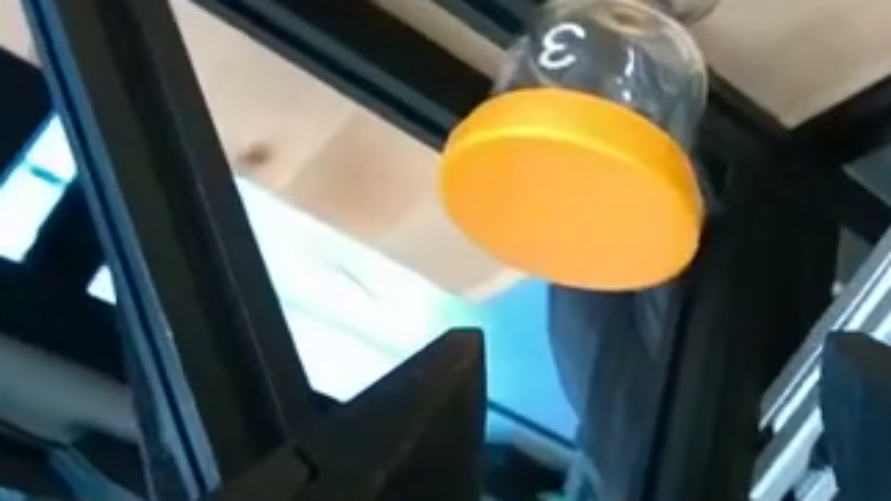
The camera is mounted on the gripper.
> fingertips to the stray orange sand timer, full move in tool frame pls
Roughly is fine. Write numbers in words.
left one millimetre, up thirty-one millimetres, forward fifty-three millimetres
